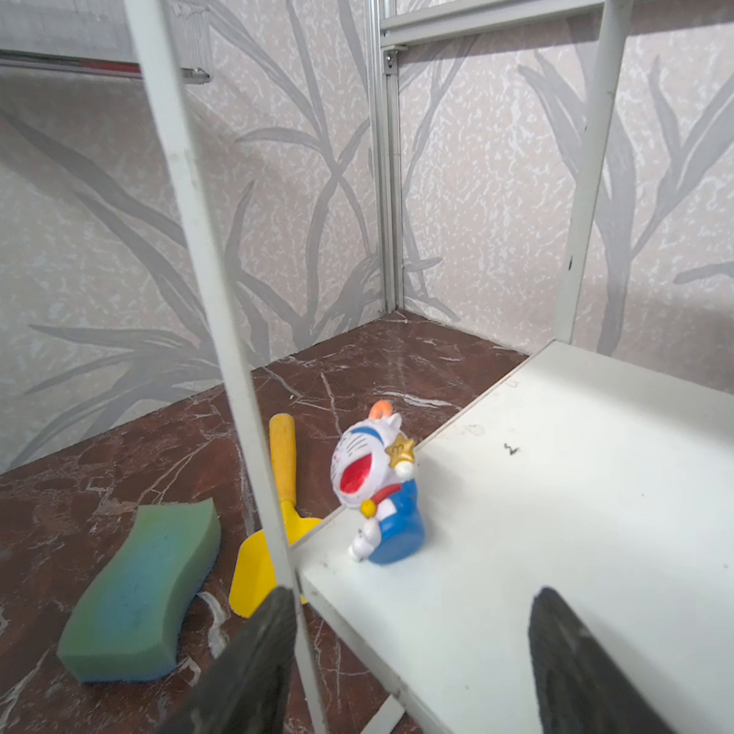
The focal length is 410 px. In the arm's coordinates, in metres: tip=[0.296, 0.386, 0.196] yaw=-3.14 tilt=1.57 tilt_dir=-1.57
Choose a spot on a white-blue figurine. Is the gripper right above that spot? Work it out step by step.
White-blue figurine: at (378, 484)
Going straight down, the gripper lands at: (406, 671)
Error right in the picture ≈ -0.008 m
Error up in the picture ≈ 0.037 m
Picture right, in the arm's axes = (cos(yaw), sin(yaw)) = (cos(-3.14), sin(-3.14)) = (-1.000, -0.002)
Picture up, in the arm's axes = (-sin(yaw), cos(yaw)) = (0.002, -1.000)
Move = error right * picture right + error up * picture up = -0.008 * (-1.000, -0.002) + 0.037 * (0.002, -1.000) = (0.008, -0.037) m
Target = tip + move = (0.296, 0.386) + (0.008, -0.037) = (0.304, 0.349) m
Distance to move = sqrt(0.008^2 + (-0.037)^2) = 0.038 m
Lined up (within 0.02 m)? 0.038 >= 0.02, so no
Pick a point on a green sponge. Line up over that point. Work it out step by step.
Green sponge: at (139, 591)
Going straight down, the gripper lands at: (406, 671)
Error right in the picture ≈ -0.179 m
Error up in the picture ≈ 0.119 m
Picture right, in the arm's axes = (cos(yaw), sin(yaw)) = (cos(-3.14), sin(-3.14)) = (-1.000, -0.002)
Picture up, in the arm's axes = (-sin(yaw), cos(yaw)) = (0.002, -1.000)
Move = error right * picture right + error up * picture up = -0.179 * (-1.000, -0.002) + 0.119 * (0.002, -1.000) = (0.179, -0.119) m
Target = tip + move = (0.296, 0.386) + (0.179, -0.119) = (0.475, 0.267) m
Distance to move = sqrt(0.179^2 + (-0.119)^2) = 0.215 m
Already lined up (within 0.02 m)? 0.215 >= 0.02, so no
